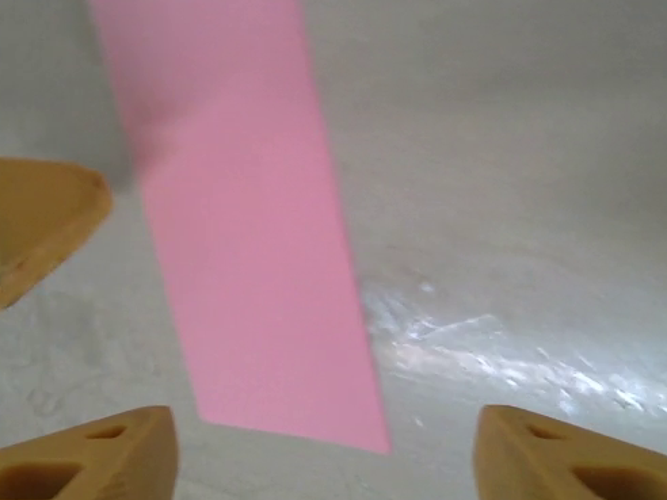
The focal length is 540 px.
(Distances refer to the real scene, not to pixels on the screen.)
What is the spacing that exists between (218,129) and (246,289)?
2.39 inches

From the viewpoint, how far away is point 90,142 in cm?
23.8

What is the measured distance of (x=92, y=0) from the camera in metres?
0.210

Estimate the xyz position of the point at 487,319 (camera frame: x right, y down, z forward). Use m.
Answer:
(0.043, 0.019, 0.151)

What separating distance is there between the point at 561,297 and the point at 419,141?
0.182 ft

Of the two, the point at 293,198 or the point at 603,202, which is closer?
the point at 603,202

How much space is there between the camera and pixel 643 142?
0.387 ft

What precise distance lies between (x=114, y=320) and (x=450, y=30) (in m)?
0.213

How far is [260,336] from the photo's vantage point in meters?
0.207

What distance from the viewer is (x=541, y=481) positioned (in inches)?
2.71

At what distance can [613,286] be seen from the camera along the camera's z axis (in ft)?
0.426

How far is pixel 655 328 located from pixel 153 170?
182 millimetres

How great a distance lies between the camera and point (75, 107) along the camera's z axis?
9.31 inches

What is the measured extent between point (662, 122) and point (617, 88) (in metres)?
0.012

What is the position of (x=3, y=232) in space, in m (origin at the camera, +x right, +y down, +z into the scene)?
(-0.091, -0.005, 0.144)

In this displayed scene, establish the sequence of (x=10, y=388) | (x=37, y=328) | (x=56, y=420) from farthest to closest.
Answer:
1. (x=10, y=388)
2. (x=56, y=420)
3. (x=37, y=328)

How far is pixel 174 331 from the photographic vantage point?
23.9 centimetres

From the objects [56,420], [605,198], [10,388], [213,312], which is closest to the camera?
[605,198]

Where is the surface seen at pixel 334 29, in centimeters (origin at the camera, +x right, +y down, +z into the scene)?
(0.0, -6.4, 15.3)

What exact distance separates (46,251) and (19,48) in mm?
144

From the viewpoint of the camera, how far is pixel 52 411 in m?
0.341

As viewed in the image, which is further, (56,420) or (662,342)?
(56,420)
